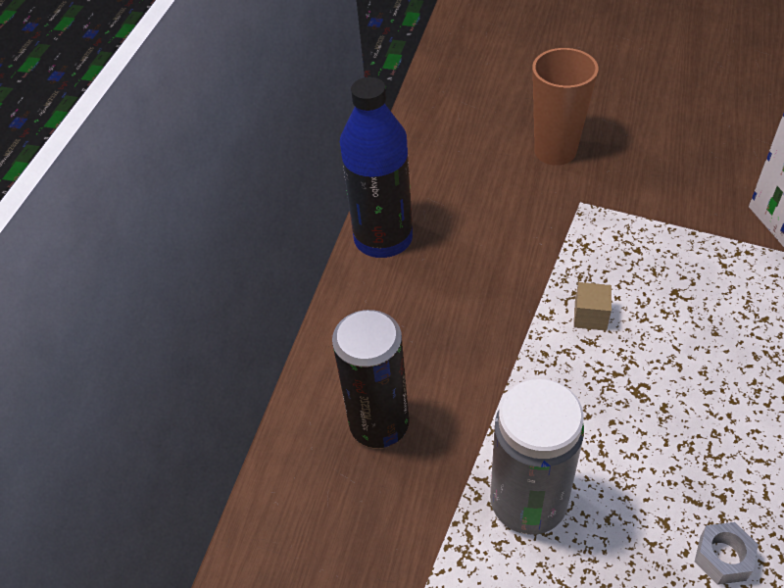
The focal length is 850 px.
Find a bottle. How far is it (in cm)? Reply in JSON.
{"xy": [376, 172], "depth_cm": 78.0}
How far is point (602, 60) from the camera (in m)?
1.054
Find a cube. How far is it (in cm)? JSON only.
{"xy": [592, 306], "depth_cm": 77.4}
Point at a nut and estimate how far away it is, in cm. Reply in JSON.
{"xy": [735, 541], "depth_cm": 64.9}
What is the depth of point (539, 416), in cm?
58.2
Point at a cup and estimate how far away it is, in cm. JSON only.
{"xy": [561, 102], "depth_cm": 86.4}
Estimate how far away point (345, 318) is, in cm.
65.6
